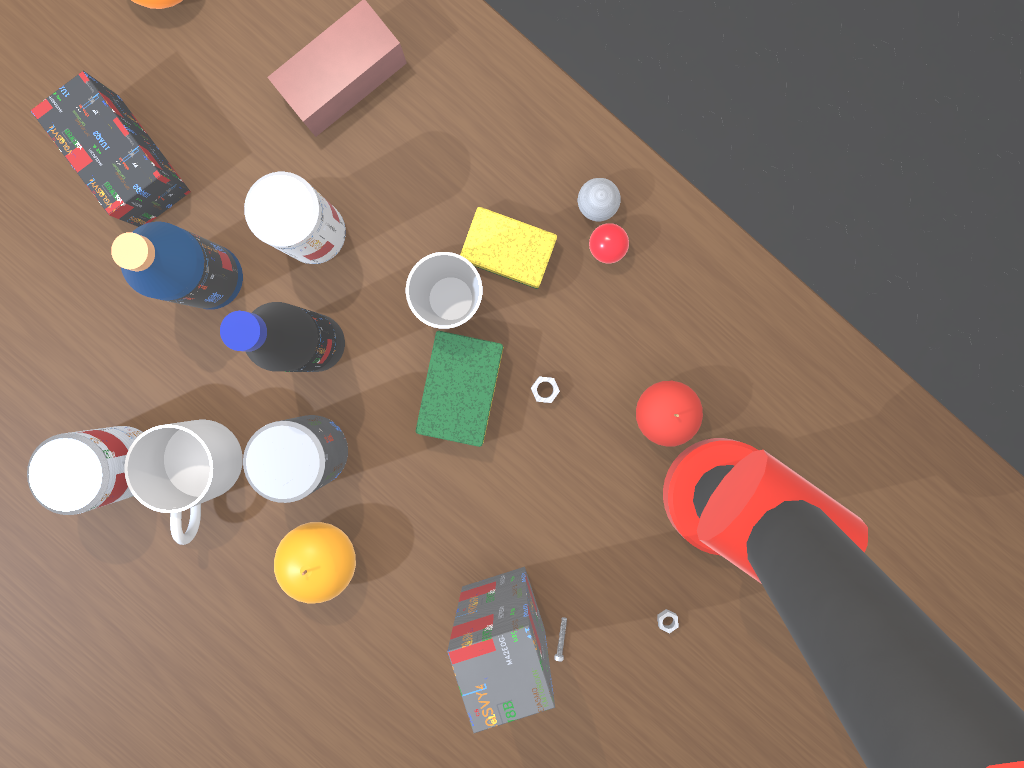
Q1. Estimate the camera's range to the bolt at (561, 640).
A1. 821 mm

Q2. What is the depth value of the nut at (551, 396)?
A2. 812 mm

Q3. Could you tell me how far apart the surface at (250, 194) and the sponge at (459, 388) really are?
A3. 262 mm

